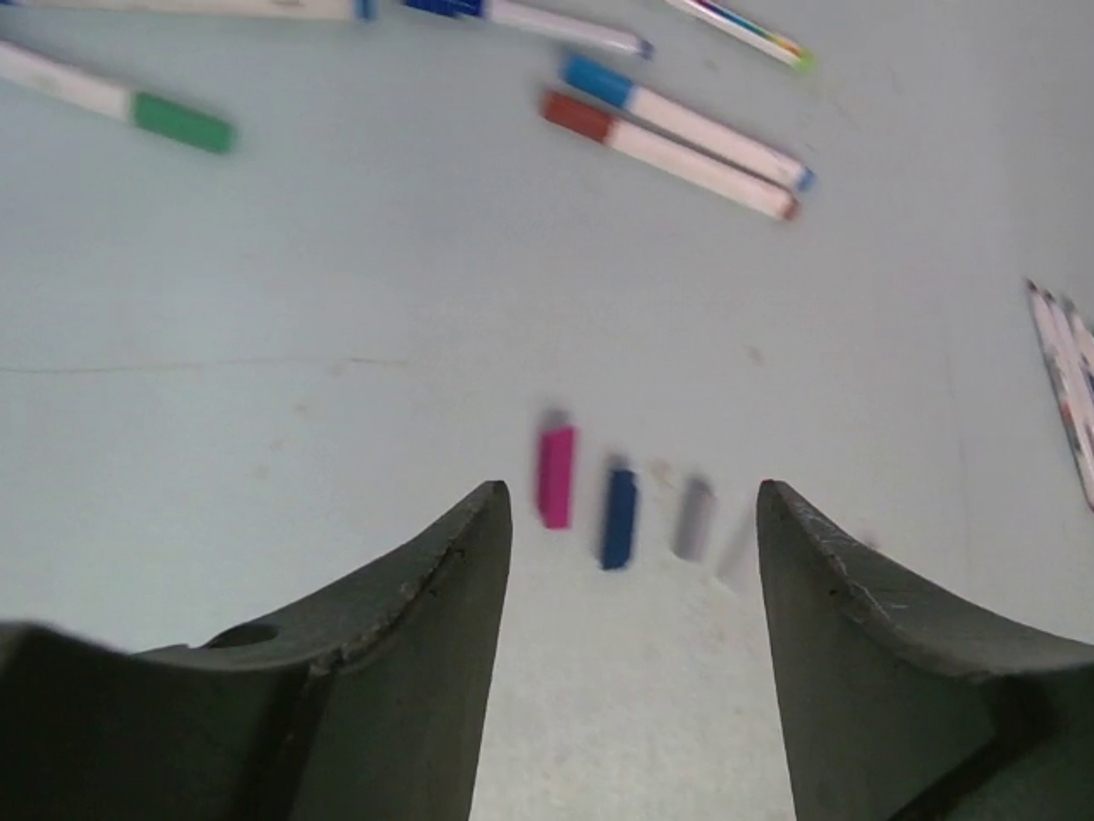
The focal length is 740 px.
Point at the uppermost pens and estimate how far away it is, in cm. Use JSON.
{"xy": [72, 89], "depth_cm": 25.1}
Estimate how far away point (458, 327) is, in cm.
29.5
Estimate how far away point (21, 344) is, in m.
0.245
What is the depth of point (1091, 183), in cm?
41.7
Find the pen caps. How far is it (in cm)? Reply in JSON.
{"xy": [617, 515], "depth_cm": 30.5}
